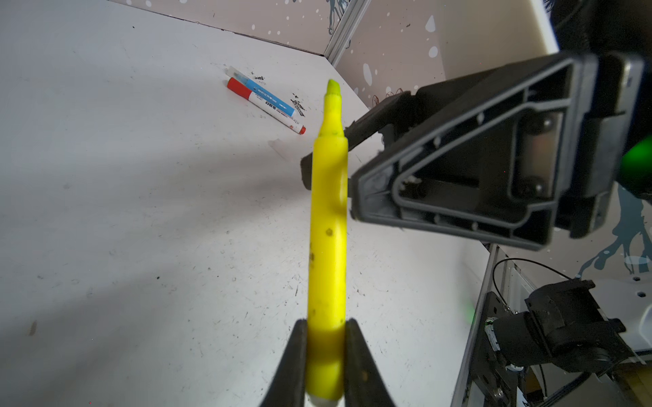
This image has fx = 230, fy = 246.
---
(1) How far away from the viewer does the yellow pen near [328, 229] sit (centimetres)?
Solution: ~9.0 centimetres
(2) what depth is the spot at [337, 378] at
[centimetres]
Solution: ~8.1 centimetres
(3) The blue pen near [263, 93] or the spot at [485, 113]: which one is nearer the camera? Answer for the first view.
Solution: the spot at [485, 113]
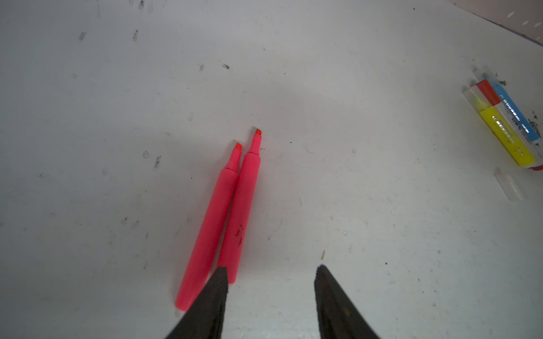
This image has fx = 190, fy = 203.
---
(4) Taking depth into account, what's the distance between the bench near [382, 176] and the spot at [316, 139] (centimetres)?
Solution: ~8.3 centimetres
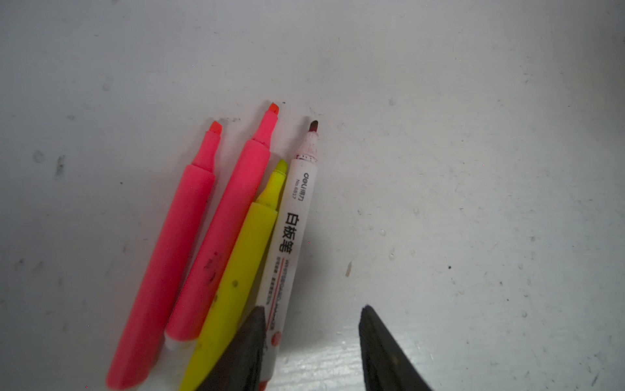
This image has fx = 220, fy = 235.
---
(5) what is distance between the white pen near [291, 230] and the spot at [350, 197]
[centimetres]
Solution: ~4.4 centimetres
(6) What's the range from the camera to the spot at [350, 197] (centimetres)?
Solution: ~13.4 centimetres
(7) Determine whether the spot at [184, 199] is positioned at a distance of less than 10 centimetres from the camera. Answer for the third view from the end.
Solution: nope
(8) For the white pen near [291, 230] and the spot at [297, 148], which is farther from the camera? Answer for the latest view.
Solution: the spot at [297, 148]
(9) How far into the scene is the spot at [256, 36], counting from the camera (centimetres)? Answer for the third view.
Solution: ~13.8 centimetres
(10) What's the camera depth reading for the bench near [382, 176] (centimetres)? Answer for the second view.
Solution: ~20.9 centimetres
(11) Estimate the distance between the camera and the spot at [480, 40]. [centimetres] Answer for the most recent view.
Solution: ~17.0 centimetres
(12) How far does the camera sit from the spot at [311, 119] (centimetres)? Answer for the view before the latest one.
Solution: ~20.4 centimetres
